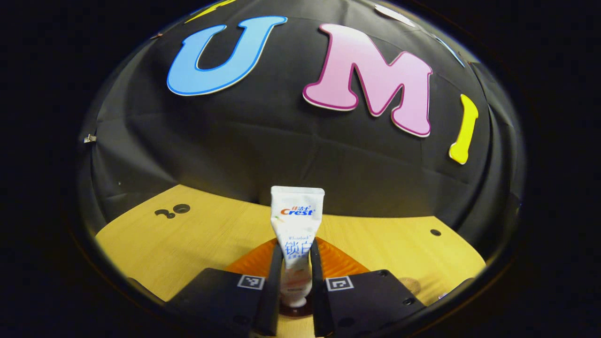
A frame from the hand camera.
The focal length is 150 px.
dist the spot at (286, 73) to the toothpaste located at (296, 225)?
I get 312 millimeters.
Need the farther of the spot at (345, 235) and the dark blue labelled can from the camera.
I'd need a view that shows the dark blue labelled can, and this one doesn't.
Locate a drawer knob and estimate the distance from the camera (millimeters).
No drawer knob in view, so I can't say.
